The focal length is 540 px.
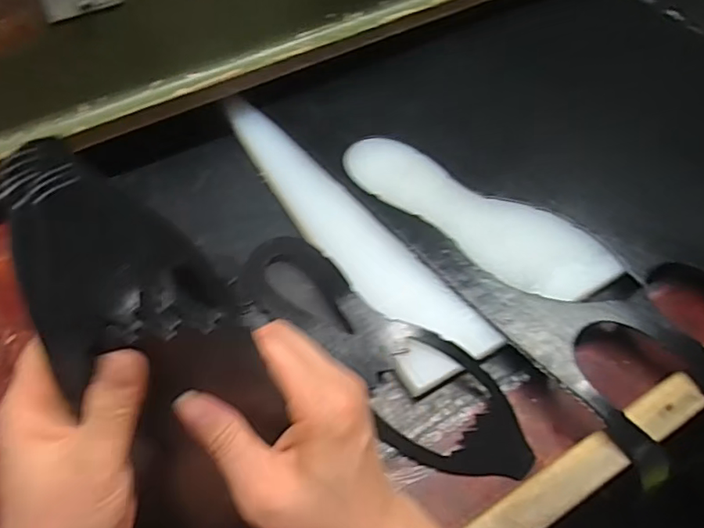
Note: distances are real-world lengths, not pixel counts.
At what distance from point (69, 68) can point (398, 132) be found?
0.350 meters

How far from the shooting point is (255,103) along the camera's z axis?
621 millimetres

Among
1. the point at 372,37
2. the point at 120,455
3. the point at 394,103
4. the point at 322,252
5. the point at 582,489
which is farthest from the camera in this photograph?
the point at 394,103

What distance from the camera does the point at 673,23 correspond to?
2.354 ft

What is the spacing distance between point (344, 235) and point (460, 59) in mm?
353

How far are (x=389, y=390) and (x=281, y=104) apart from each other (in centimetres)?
35.2

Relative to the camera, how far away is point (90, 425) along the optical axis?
0.220 meters

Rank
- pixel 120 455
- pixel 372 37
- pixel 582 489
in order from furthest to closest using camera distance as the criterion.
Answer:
1. pixel 372 37
2. pixel 582 489
3. pixel 120 455

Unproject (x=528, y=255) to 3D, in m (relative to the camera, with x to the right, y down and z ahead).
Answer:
(0.165, -0.008, 0.518)

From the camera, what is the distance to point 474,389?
49.3cm

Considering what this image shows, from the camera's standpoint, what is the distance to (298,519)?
0.228 metres

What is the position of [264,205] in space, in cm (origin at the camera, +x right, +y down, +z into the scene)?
(-9.5, -6.3, 58.1)

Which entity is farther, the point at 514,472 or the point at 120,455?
the point at 514,472

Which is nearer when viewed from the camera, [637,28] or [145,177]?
[145,177]

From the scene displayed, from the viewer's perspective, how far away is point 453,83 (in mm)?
723

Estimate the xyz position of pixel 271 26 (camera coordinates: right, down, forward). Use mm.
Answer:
(-86, -249, 564)

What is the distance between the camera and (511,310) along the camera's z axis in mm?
497

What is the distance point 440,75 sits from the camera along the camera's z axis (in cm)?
72.2

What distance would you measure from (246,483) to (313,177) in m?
0.379

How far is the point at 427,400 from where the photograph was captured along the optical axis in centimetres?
47.9

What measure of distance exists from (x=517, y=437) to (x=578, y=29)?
55.5 cm

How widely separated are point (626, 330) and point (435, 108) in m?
0.360

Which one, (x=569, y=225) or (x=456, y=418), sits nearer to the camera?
(x=456, y=418)
